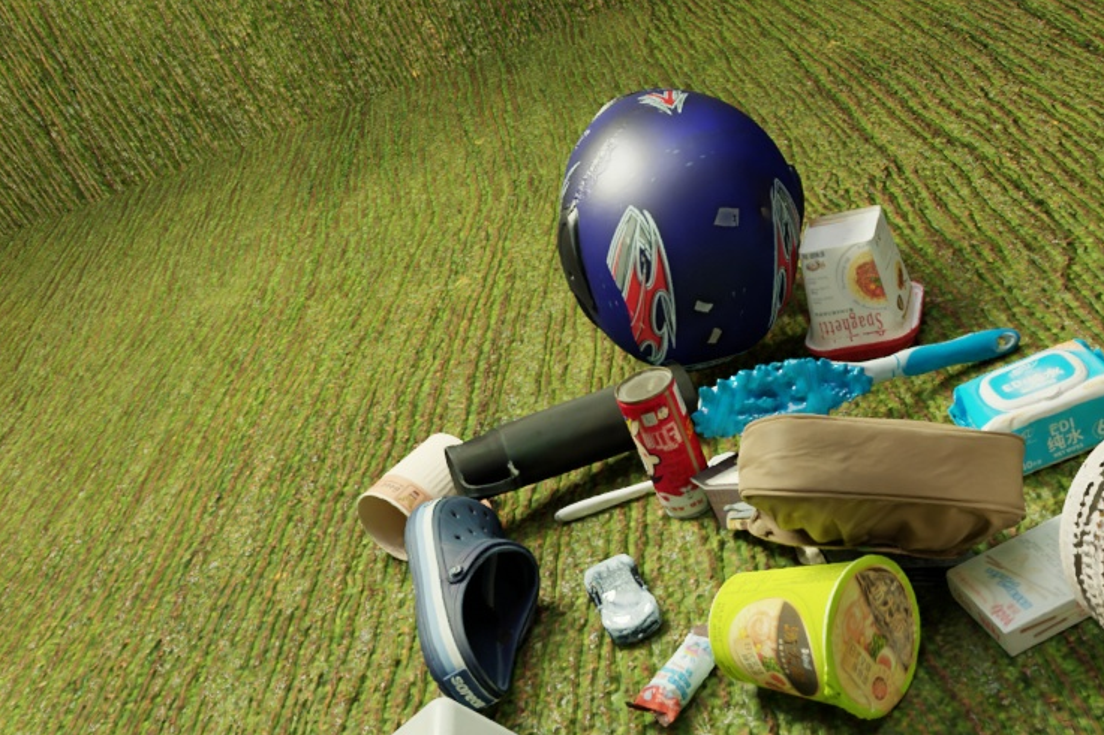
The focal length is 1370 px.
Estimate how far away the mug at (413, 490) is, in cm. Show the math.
Edge pixels: (457, 437), (376, 543)
Actual span across the line of sight ≈ 13.0 cm
Span in the image = √((457 - 376)² + (543 - 437)²) = 133 px
Depth = focal length · actual span / span in the image = 1370 · 13.0 / 133 = 133.9 cm
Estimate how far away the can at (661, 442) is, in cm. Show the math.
Edge pixels: (644, 369), (686, 519)
Actual span across the line of sight ≈ 13.8 cm
Span in the image = √((686 - 644)² + (519 - 369)²) = 156 px
Depth = focal length · actual span / span in the image = 1370 · 13.8 / 156 = 121.2 cm
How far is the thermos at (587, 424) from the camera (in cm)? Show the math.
Edge pixels: (451, 475), (697, 394)
Actual span across the line of sight ≈ 24.8 cm
Span in the image = √((697 - 451)² + (475 - 394)²) = 259 px
Depth = focal length · actual span / span in the image = 1370 · 24.8 / 259 = 131.2 cm
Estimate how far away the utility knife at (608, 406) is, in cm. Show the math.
Edge pixels: (523, 416), (695, 401)
Actual span across the line of sight ≈ 18.0 cm
Span in the image = √((695 - 523)² + (416 - 401)²) = 173 px
Depth = focal length · actual span / span in the image = 1370 · 18.0 / 173 = 142.5 cm
